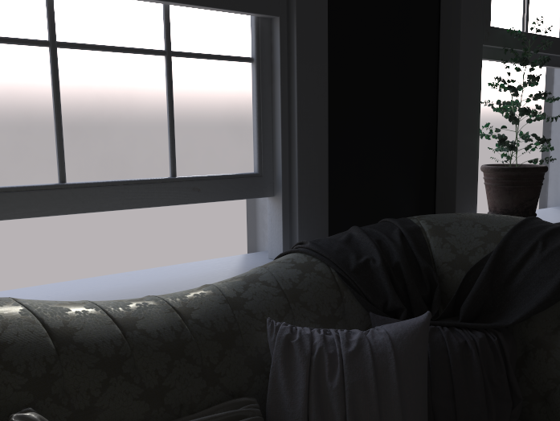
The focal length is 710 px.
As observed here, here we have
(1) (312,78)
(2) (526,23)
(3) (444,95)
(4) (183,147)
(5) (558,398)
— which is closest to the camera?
(5) (558,398)

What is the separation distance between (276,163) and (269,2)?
63cm

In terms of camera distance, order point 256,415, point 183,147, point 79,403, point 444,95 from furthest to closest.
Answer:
point 444,95 > point 183,147 > point 256,415 > point 79,403

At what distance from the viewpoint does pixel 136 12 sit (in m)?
2.60

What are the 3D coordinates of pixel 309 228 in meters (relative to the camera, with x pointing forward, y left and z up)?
(3.06, -0.13, -0.08)

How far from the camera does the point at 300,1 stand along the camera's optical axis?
2.93m

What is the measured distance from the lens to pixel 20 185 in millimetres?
2365

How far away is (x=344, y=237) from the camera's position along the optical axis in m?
2.62

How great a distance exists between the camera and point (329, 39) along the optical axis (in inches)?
127

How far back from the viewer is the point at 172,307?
215 centimetres

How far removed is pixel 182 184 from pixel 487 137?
82.3 inches

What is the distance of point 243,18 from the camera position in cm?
289

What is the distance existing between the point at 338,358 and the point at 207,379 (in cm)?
39

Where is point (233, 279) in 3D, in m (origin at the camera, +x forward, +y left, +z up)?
(2.38, 0.15, -0.23)

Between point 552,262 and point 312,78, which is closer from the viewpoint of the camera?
point 552,262

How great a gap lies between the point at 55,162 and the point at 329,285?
1005 mm

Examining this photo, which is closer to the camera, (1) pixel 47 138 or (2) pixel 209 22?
(1) pixel 47 138

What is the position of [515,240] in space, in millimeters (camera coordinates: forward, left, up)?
(2521, -850, -106)

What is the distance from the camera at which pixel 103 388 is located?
186 centimetres

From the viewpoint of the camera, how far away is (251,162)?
297cm

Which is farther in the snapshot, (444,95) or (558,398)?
(444,95)

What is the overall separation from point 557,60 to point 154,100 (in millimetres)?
2845

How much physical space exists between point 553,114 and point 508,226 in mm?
2810
